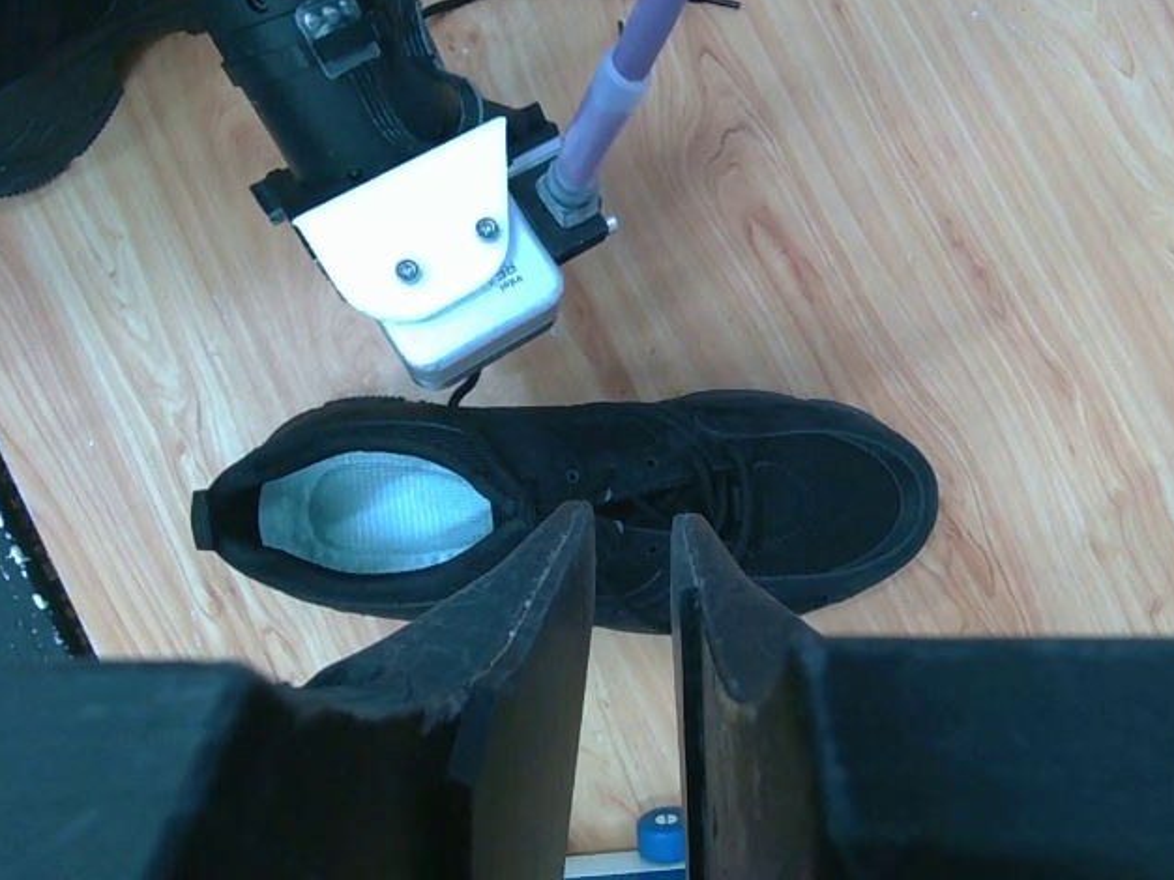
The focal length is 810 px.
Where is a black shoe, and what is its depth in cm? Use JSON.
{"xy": [392, 491], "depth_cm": 31.2}
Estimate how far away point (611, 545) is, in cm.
27.8
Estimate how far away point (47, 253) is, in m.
0.369
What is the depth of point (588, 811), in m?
0.360
